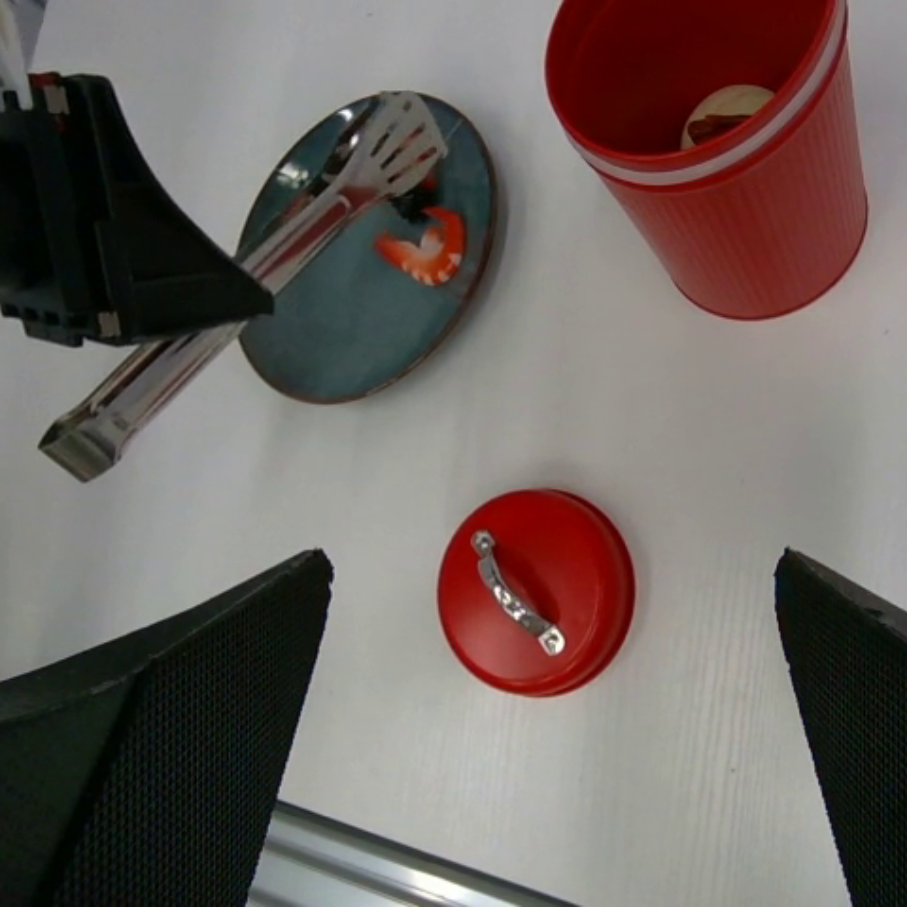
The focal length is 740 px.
Q1. Before I do anything, I need to know how wide the lid @ (537, 586) is. A rough figure will do.
A1. 106 millimeters.

Q2. I need the actual distance from the blue-grey plate @ (348, 329) to the lid @ (537, 586), not the on-screen one. A rough figure will do.
A2. 223 millimeters.

Q3. Quick one: depth of the blue-grey plate? A rough figure will do.
A3. 482 millimeters.

Q4. What is the distance between the camera and the lid @ (537, 586)? A rough figure will do.
A4. 375 millimeters.

